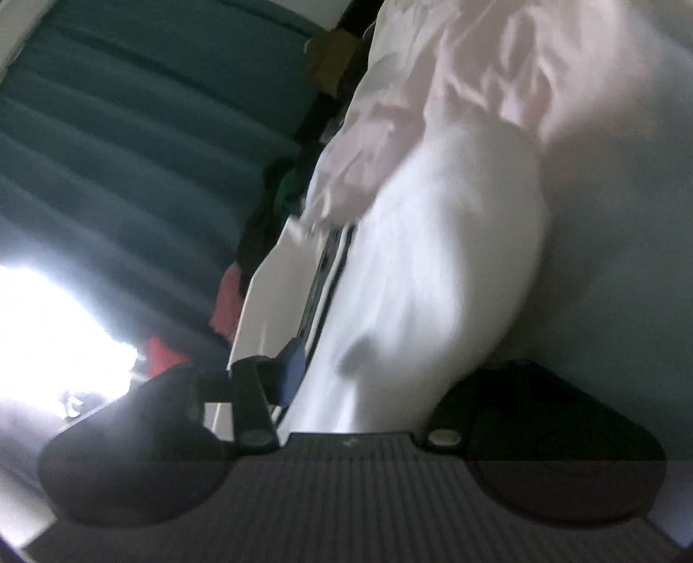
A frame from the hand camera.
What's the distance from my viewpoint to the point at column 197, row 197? Around 120.4 centimeters
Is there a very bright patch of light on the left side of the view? Yes, there is a glaring white patch of light on the left.
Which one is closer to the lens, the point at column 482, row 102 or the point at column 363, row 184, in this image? The point at column 482, row 102
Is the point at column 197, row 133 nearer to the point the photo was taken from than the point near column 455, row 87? No
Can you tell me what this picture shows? A dark gripper is up close to rumpled white and pale pink fabric, with a blue-grey surface to the right and a dark teal curtain and a bright light in the background.
